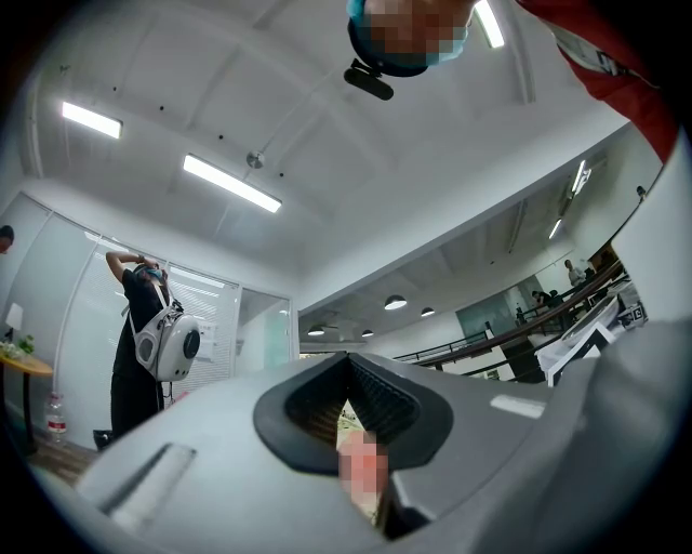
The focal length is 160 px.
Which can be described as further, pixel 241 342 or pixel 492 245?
pixel 492 245

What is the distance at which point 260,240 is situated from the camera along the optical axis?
295.6cm

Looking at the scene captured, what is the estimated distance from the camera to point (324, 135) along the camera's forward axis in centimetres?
193.4

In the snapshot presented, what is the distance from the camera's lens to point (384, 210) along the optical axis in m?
2.338

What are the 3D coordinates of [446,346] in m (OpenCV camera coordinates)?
(3.965, 2.888, 5.605)

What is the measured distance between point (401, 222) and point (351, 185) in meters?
1.272

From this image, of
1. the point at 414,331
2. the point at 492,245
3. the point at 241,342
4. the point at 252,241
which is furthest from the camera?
the point at 414,331

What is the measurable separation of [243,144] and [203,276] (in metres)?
2.007

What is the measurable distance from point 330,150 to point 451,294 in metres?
6.600

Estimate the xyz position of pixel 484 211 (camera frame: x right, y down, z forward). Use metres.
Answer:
(1.491, -0.679, 1.381)

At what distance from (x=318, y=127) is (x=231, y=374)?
358.2cm

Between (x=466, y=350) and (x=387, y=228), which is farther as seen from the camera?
(x=387, y=228)

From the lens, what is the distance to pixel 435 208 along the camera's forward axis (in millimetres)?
1796

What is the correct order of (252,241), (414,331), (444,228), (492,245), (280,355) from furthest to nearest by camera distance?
(414,331) → (492,245) → (252,241) → (280,355) → (444,228)

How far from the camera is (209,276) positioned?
1.993 m

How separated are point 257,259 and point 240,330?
1312 millimetres

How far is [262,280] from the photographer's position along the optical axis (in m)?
2.708

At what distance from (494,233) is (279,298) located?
655.2cm

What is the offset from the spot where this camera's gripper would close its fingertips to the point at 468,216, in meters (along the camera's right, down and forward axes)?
(1.329, -0.684, 1.377)

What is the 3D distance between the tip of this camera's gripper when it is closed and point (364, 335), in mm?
7962

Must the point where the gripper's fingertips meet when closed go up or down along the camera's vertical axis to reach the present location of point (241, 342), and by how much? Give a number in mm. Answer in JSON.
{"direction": "down", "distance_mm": 969}

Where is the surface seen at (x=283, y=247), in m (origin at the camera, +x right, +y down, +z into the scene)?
(-1.353, -0.590, 3.368)

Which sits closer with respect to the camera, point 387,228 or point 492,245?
point 387,228

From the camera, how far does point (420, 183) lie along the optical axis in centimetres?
203.1

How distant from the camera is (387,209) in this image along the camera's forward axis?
7.554 ft

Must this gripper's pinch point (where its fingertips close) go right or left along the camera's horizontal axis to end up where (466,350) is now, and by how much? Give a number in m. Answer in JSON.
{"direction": "right", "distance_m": 1.094}

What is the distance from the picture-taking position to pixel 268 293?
104.58 inches
